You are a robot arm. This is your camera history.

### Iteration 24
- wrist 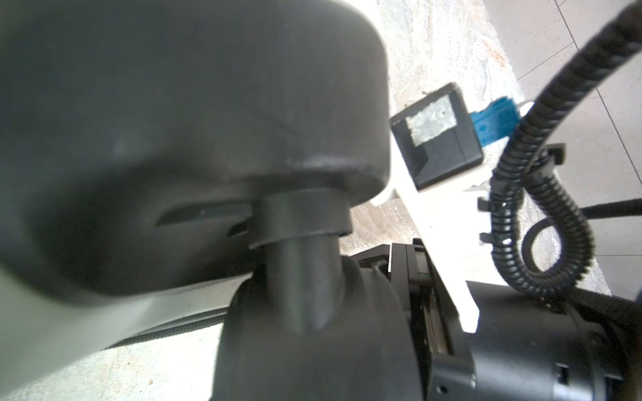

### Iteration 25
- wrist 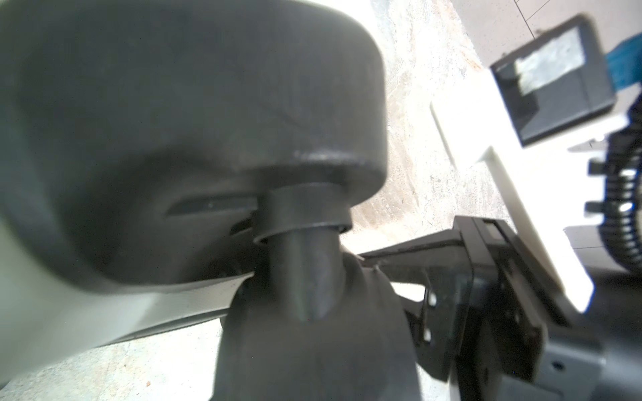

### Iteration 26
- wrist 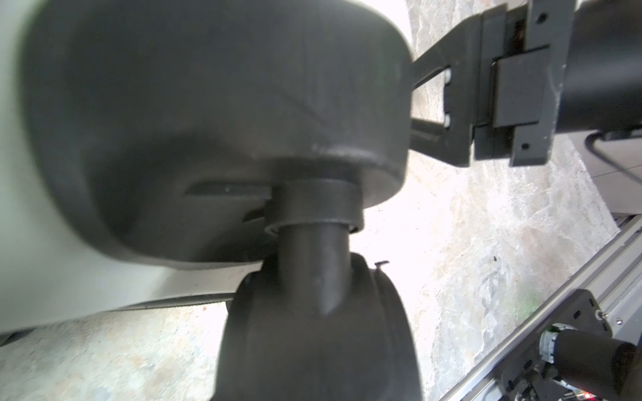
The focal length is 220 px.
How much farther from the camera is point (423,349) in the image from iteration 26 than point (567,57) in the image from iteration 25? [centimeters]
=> 20.1
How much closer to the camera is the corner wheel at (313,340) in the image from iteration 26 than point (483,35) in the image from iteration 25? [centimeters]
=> 39.7
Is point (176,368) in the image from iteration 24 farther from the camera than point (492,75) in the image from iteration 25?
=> yes
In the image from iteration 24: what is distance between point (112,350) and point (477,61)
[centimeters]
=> 59.6
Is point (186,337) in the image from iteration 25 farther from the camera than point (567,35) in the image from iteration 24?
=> no
